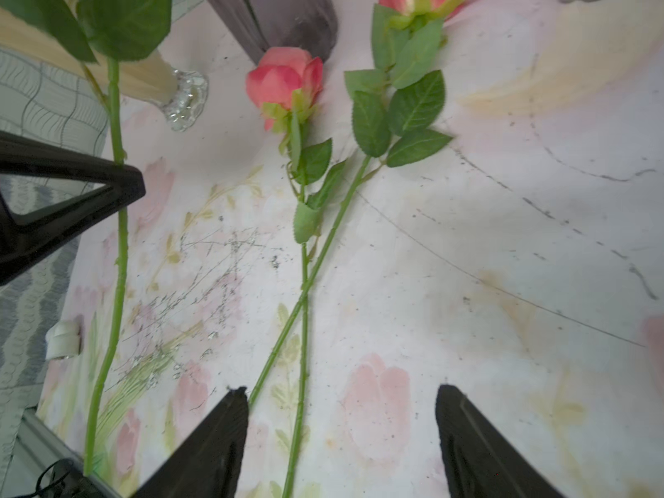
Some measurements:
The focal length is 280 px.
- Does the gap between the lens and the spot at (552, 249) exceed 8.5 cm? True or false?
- true
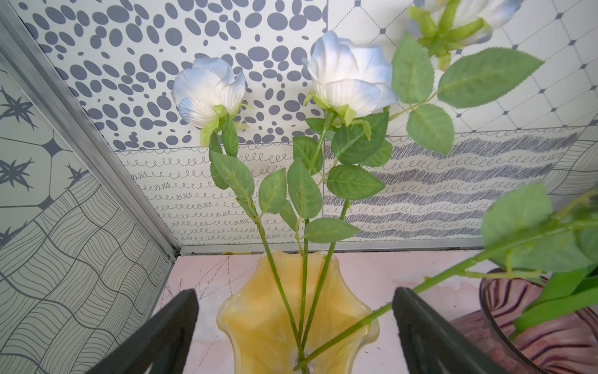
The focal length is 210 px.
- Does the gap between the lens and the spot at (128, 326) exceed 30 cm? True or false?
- true
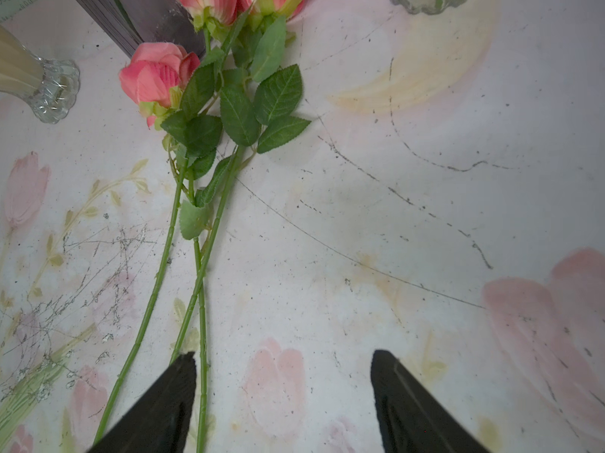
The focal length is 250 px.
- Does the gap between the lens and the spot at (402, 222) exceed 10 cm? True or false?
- true
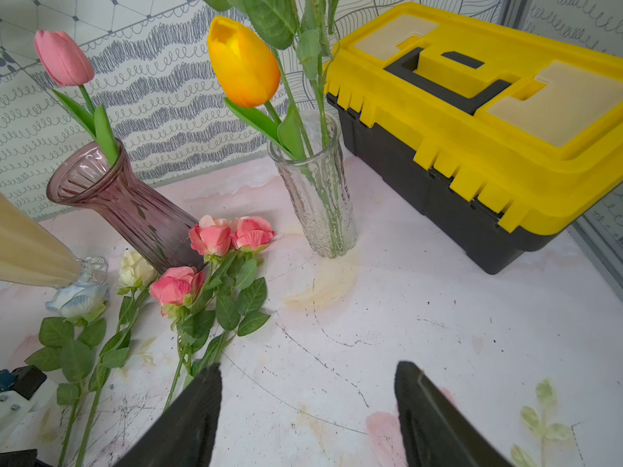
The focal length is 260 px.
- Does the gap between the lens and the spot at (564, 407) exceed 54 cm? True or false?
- false
